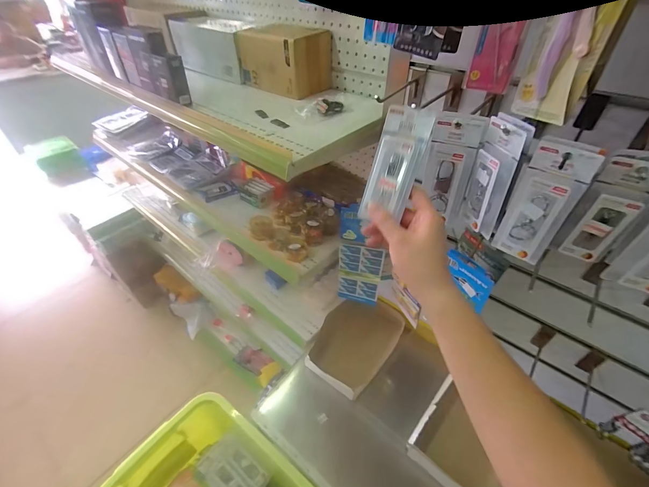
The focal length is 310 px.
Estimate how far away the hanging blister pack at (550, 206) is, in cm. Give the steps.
Opposite edges: (577, 142), (513, 257)
Real size ≈ 16.0 cm
Size in pixels = √((577 − 513)² + (257 − 142)²) = 132 px
Depth = focal length × real size ÷ size in pixels = 310 × 16.0 ÷ 132 = 37.6 cm
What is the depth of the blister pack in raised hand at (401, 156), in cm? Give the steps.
Opposite edges: (399, 106), (364, 220)
Real size ≈ 14.7 cm
Size in pixels = √((399 − 364)² + (220 − 106)²) = 119 px
Depth = focal length × real size ÷ size in pixels = 310 × 14.7 ÷ 119 = 38.3 cm
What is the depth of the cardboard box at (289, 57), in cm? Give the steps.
Opposite edges: (239, 60), (332, 60)
Real size ≈ 23.5 cm
Size in pixels = 332 − 239 = 93 px
Depth = focal length × real size ÷ size in pixels = 310 × 23.5 ÷ 93 = 78.3 cm
